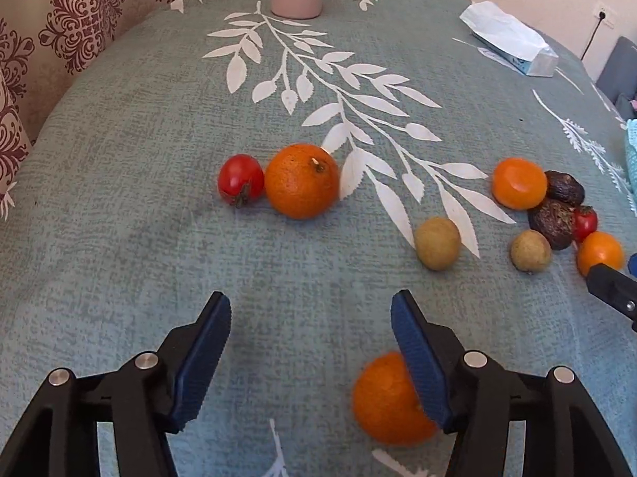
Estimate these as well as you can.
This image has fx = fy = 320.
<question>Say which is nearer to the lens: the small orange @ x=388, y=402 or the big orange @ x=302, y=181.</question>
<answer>The small orange</answer>
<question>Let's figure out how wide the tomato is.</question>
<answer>2.4 cm</answer>
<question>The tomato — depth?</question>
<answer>15.6 cm</answer>
